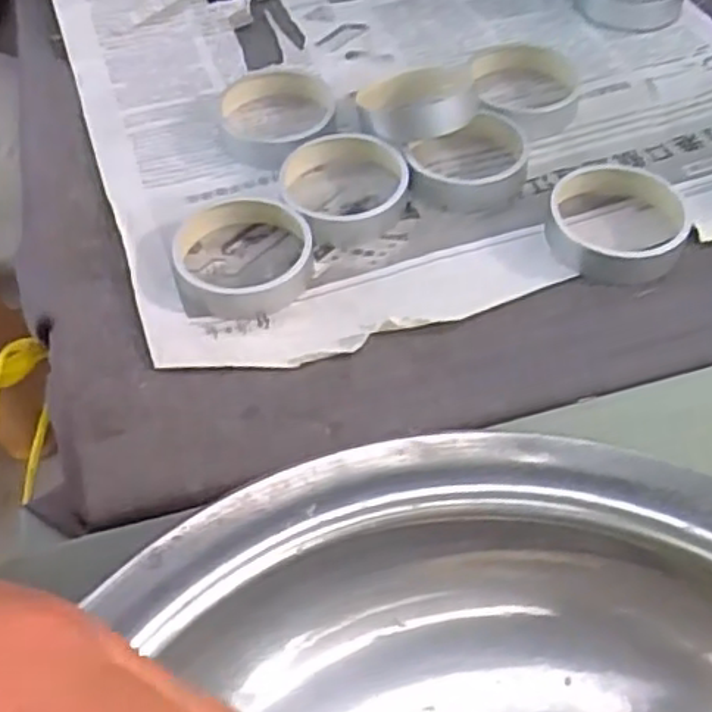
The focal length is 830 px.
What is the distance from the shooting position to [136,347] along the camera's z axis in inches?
14.75

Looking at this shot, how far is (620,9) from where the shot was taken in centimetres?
49.9

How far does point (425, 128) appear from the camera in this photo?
0.417m

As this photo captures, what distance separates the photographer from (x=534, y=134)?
1.457 feet

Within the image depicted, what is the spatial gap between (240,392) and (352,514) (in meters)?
0.110

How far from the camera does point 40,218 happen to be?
429 millimetres

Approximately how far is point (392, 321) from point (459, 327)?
31 mm

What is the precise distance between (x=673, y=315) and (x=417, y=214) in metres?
0.132

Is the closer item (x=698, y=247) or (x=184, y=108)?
(x=698, y=247)

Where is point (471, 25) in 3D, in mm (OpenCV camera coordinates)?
(71, -202, 508)

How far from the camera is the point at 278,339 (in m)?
0.375

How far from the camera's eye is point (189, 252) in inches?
15.98

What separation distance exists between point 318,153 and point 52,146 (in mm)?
151

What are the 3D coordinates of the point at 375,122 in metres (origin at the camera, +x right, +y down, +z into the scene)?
(0.010, -0.120, 0.428)

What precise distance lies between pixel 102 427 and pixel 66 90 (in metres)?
0.232

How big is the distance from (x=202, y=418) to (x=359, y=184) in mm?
159

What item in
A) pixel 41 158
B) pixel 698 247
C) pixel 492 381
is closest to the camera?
pixel 492 381

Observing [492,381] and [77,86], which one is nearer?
[492,381]

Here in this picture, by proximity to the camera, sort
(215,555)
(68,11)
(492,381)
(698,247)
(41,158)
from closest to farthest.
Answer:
(215,555) < (492,381) < (698,247) < (41,158) < (68,11)

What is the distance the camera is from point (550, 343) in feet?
1.214

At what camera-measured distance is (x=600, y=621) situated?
0.258 m

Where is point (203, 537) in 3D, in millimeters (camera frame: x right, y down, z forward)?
(-47, 56, 253)

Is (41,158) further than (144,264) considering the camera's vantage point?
Yes
